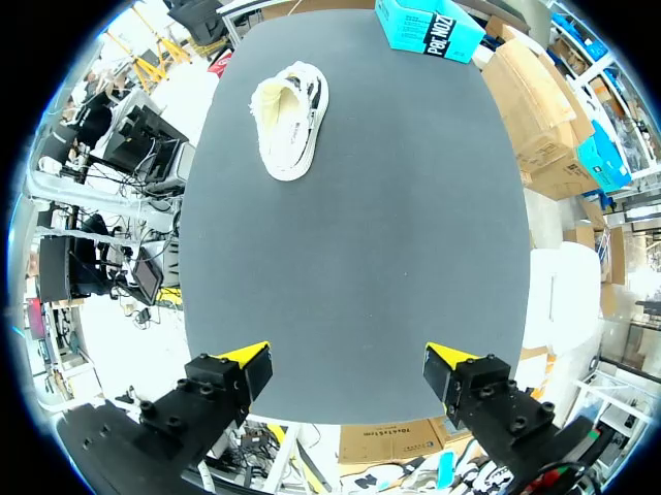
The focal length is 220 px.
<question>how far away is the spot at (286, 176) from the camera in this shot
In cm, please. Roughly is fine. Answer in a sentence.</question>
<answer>The z-distance from the camera to the spot at (286, 176) is 32 cm.</answer>
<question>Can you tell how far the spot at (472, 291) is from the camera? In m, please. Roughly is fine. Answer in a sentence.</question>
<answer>The distance between the lens and the spot at (472, 291) is 0.32 m.</answer>
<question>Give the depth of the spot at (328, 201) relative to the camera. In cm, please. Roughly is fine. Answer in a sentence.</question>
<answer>The range from the camera to the spot at (328, 201) is 33 cm.</answer>
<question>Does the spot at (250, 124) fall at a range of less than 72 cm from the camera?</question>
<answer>Yep.</answer>
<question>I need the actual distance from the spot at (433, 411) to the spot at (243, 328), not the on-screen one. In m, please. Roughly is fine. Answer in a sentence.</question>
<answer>Measured in 3D, the distance from the spot at (433, 411) to the spot at (243, 328) is 0.39 m.</answer>
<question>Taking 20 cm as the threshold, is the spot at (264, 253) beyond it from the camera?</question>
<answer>Yep.</answer>
